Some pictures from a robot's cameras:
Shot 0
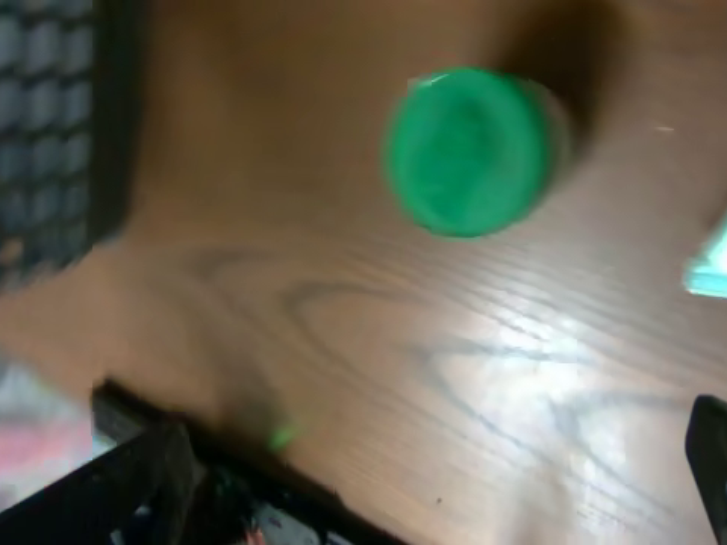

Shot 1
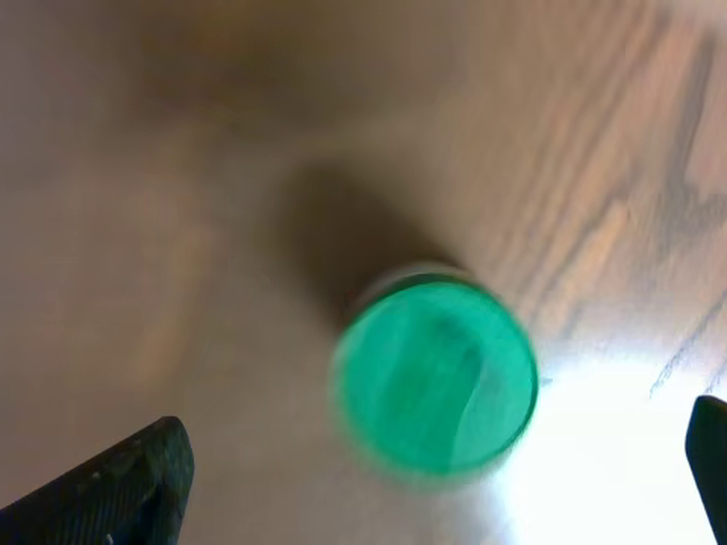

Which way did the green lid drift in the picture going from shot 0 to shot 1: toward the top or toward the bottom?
toward the bottom
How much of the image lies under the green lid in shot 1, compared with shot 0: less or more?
less
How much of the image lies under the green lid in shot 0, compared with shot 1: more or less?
more
